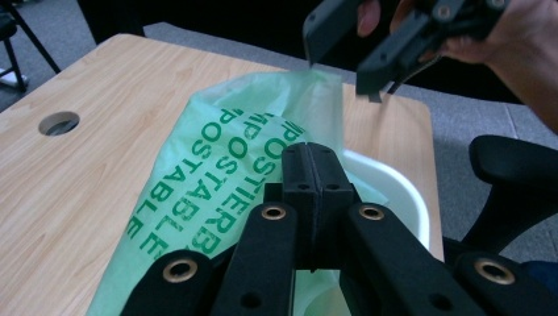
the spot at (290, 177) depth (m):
0.087
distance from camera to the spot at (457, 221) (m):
1.034
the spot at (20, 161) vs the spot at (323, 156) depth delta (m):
0.244
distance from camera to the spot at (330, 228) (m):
0.081
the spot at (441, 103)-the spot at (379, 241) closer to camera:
spot at (379, 241)
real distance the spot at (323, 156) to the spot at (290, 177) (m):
0.023
